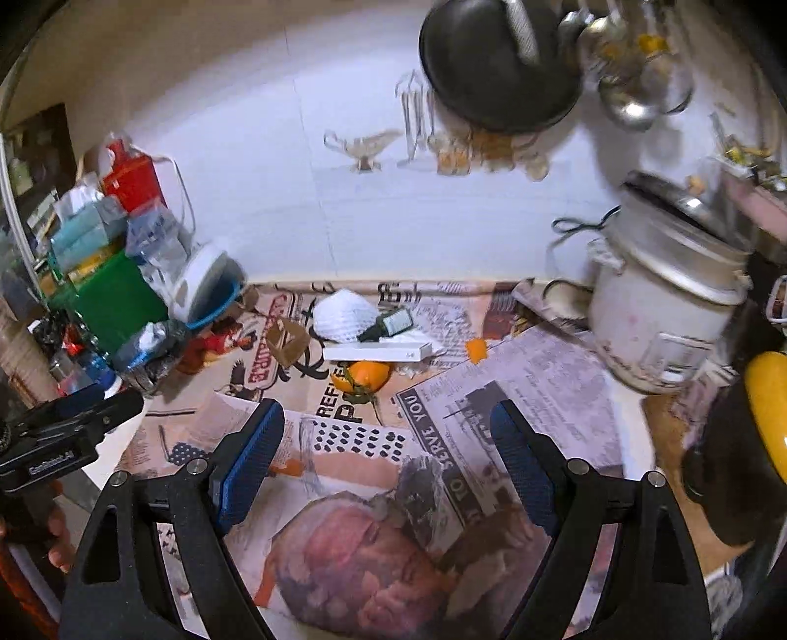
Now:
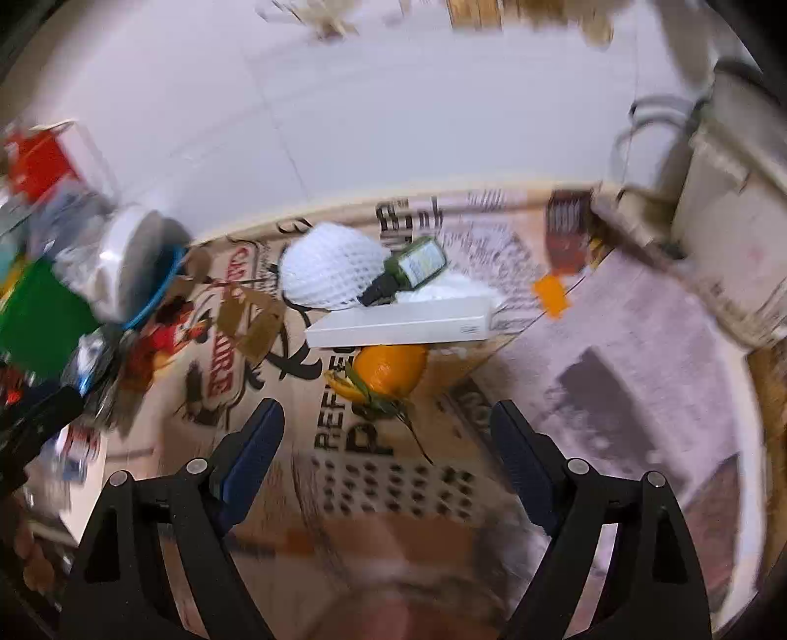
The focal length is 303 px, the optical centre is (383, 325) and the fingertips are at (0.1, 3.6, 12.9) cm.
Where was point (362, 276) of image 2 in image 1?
[361, 325]
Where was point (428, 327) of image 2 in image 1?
[391, 352]
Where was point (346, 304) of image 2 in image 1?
[349, 340]
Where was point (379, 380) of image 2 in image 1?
[362, 379]
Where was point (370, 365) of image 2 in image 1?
[358, 371]
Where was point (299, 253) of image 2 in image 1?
[324, 305]
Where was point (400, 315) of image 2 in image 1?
[379, 347]
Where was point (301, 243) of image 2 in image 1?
[326, 300]
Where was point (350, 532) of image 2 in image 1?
[327, 462]
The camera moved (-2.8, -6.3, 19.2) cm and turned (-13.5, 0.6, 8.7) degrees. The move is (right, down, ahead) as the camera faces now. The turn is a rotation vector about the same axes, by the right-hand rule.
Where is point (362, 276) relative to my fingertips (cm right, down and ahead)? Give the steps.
In image 1: (361, 325)
Lens distortion: small
With the camera's turn undone = (361, 325) rotated by (13.5, -0.6, -8.7) degrees = (352, 256)
Shift in y = 256 - 276 = -20 px
Pixels from centre = 256 - 325 = -69 px
Depth = (focal length * move down - pixels from centre * move ahead) / shift = (303 * (-6.3) - (-69) * 19.2) / (-20) = (-1908.9 - (-1324.8)) / (-20) = -584.1 / (-20) = 29.2 cm
Right of the camera = (x - centre x) * depth / focal length = (362 - 383) * 29.2 / 303 = -2.0 cm
Down from the camera = (y - centre y) * depth / focal length = (276 - 325) * 29.2 / 303 = -4.7 cm
Offset = (right, down, depth) - fingertips = (-2.0, -4.7, 29.2) - (0.1, 3.6, 12.9) = (-2.1, -8.3, 16.3) cm
Between the fingers? no
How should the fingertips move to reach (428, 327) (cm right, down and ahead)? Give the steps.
In image 1: (391, 352)
Lens distortion: small
With the camera's turn undone = (391, 352) rotated by (13.5, -0.6, -8.7) degrees = (386, 279)
Shift in y = 279 - 327 = -48 px
Pixels from centre = 279 - 325 = -46 px
Depth = (focal length * move down - pixels from centre * move ahead) / shift = (303 * (-6.3) - (-46) * 19.2) / (-48) = (-1908.9 - (-883.2)) / (-48) = -1025.7 / (-48) = 21.4 cm
Right of the camera = (x - centre x) * depth / focal length = (428 - 383) * 21.4 / 303 = 3.2 cm
Down from the camera = (y - centre y) * depth / focal length = (327 - 325) * 21.4 / 303 = 0.1 cm
Offset = (right, down, depth) - fingertips = (3.2, 0.1, 21.4) - (0.1, 3.6, 12.9) = (3.1, -3.5, 8.5) cm
Between the fingers? no
